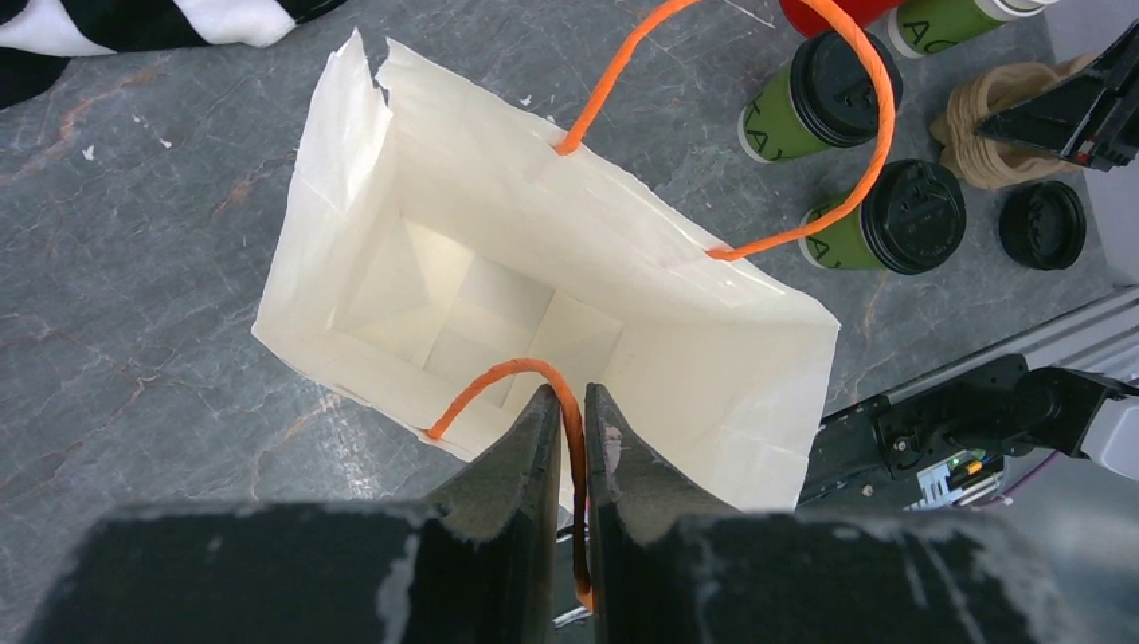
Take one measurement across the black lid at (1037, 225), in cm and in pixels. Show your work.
Actual size: about 9.2 cm
Endpoints: (999, 225), (1085, 225)
Size in the image = 1085 - 999 = 86 px
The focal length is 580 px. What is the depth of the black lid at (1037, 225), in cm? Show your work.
Distance = focal length * actual size / size in the image = 580 * 9.2 / 86 = 62.0 cm
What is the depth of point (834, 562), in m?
0.03
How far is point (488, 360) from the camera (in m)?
0.47
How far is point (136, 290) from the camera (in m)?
0.41
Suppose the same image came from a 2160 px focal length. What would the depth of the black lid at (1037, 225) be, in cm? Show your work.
Distance = focal length * actual size / size in the image = 2160 * 9.2 / 86 = 231.1 cm
